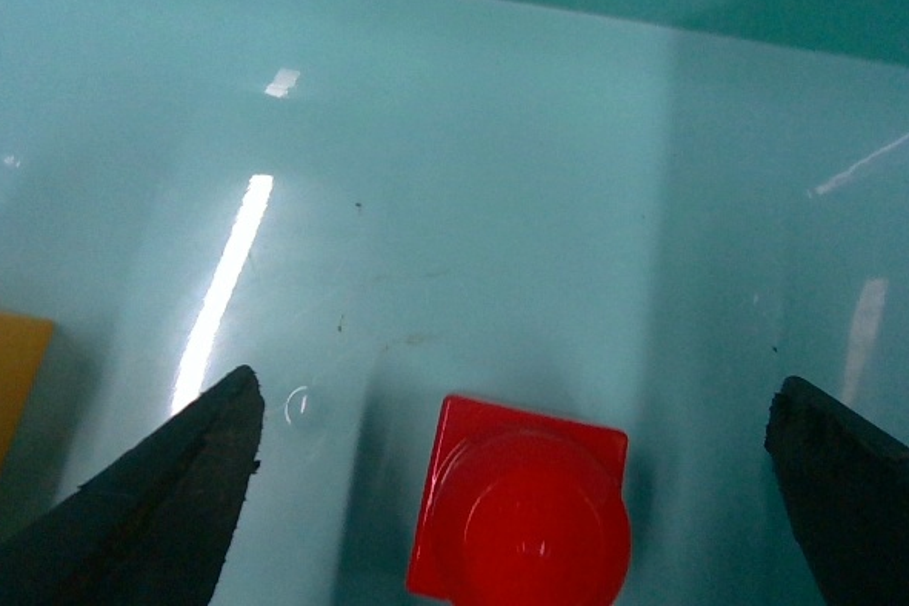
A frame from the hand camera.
Point to a red block, then give the depth in millimetres. <522, 522>, 78 millimeters
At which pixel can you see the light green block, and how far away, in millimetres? Not visible
